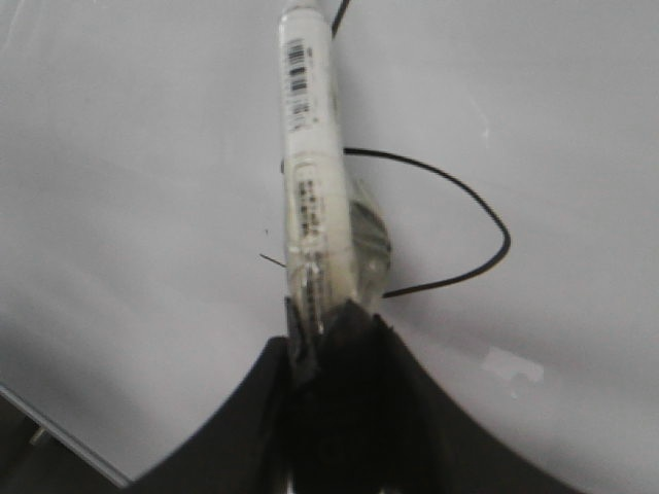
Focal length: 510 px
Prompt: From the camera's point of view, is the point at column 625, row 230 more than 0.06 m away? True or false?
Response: true

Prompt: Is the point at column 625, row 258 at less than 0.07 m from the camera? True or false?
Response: false

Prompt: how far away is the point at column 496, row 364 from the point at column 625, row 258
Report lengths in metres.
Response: 0.056 m

